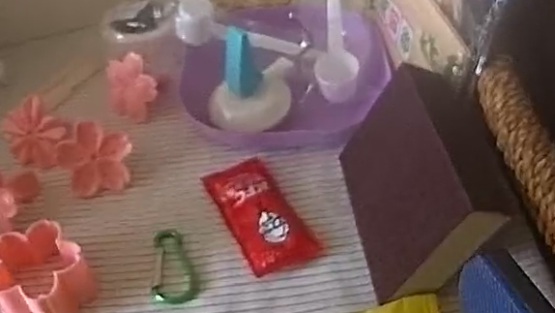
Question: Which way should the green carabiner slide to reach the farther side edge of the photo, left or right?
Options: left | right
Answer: right

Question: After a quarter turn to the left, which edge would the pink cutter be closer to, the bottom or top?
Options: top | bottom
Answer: bottom

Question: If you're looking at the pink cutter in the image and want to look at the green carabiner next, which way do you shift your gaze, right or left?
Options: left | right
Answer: right

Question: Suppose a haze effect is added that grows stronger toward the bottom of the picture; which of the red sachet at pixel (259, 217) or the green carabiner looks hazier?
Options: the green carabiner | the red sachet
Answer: the green carabiner

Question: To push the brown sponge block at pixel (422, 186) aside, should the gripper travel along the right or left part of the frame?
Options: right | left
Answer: right

